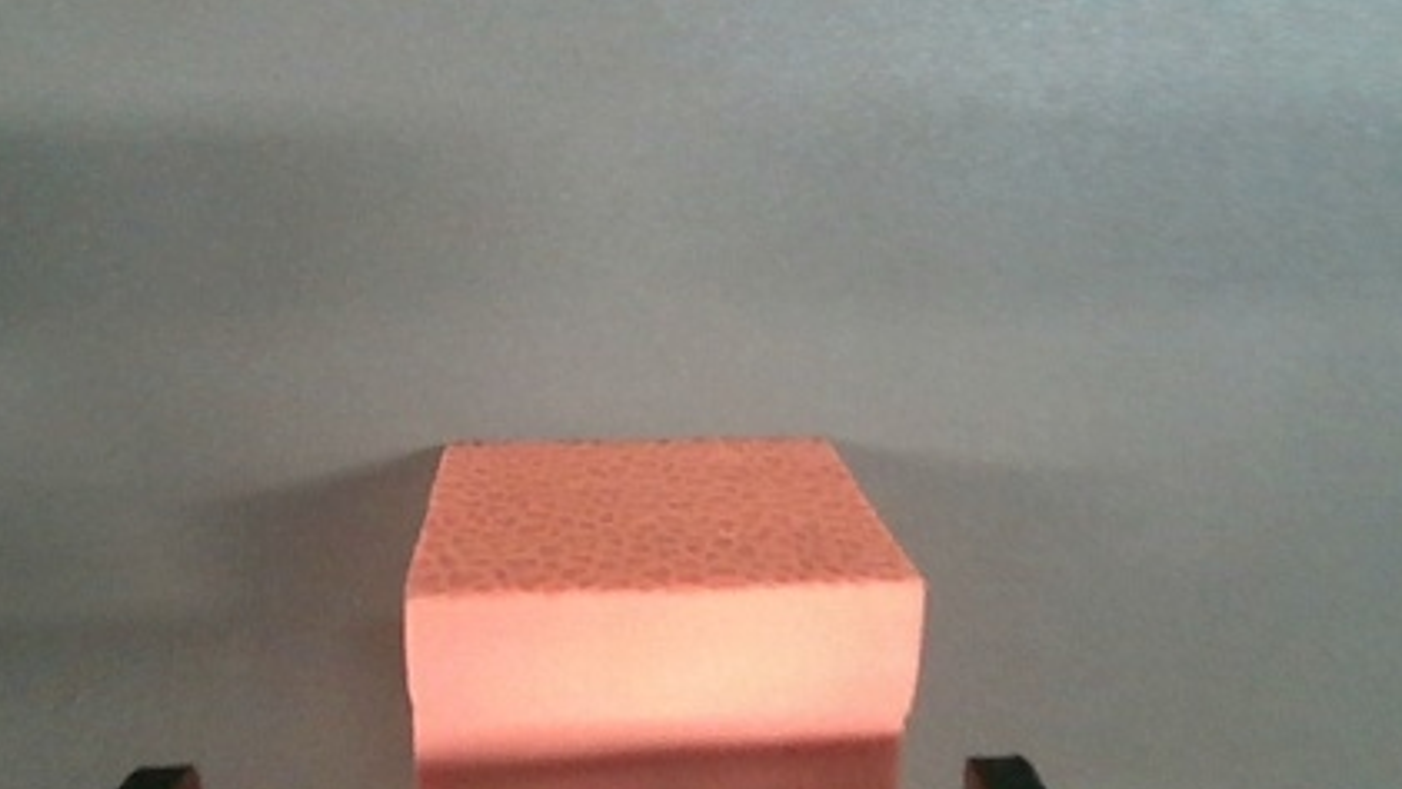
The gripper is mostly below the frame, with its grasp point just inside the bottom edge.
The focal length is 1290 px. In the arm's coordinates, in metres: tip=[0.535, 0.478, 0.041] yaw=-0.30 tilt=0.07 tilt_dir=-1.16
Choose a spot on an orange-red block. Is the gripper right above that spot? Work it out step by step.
Orange-red block: at (657, 674)
Where the gripper would land: (589, 777)
Error right in the picture ≈ 0.008 m
Error up in the picture ≈ 0.024 m
Picture right, in the arm's axes = (cos(yaw), sin(yaw)) = (cos(-0.30), sin(-0.30)) = (0.955, -0.296)
Picture up, in the arm's axes = (-sin(yaw), cos(yaw)) = (0.296, 0.955)
Move = error right · picture right + error up · picture up = 0.008 · (0.955, -0.296) + 0.024 · (0.296, 0.955) = (0.015, 0.021) m
Goal = tip + move = (0.535, 0.478) + (0.015, 0.021) = (0.550, 0.499) m
Length of the move = √(0.015² + 0.021²) = 0.026 m
Lined up (within 0.02 m)? 0.026 ≥ 0.02, so no
